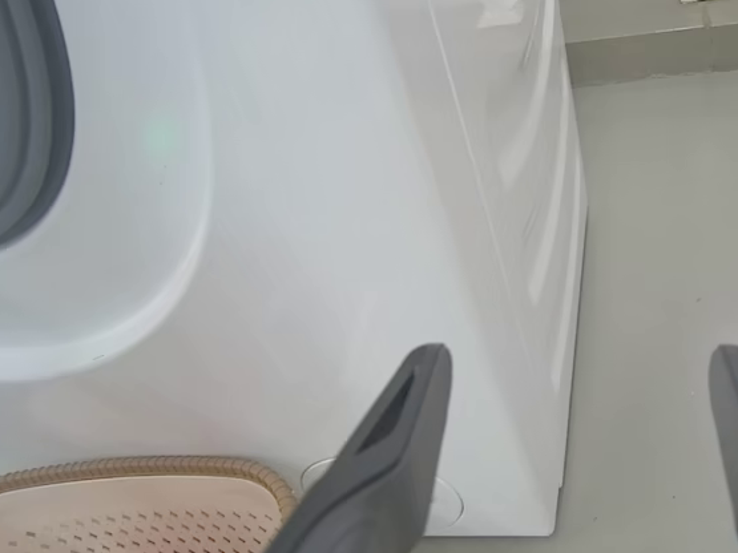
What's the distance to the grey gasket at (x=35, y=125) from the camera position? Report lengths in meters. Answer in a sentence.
The distance between the lens and the grey gasket at (x=35, y=125) is 0.345 m.
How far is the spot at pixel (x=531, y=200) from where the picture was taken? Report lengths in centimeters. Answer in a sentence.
From the lens, the spot at pixel (x=531, y=200) is about 45.0 cm away.
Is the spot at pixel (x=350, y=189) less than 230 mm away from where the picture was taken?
no
